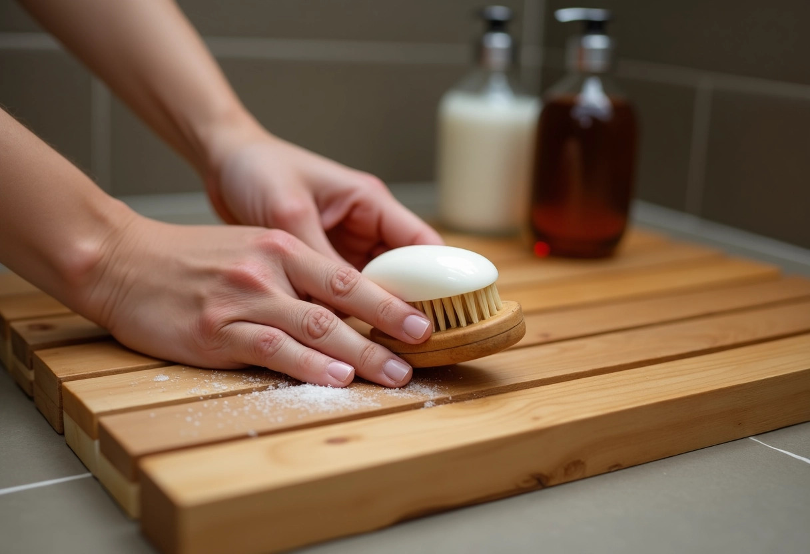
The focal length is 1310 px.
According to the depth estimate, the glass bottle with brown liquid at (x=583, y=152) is 96.8 cm from the camera.
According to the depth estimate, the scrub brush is 71.8 cm from the camera.
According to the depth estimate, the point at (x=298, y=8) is 109.7 cm from the camera.
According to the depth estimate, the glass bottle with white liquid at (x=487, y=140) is 102.3 cm from the camera.
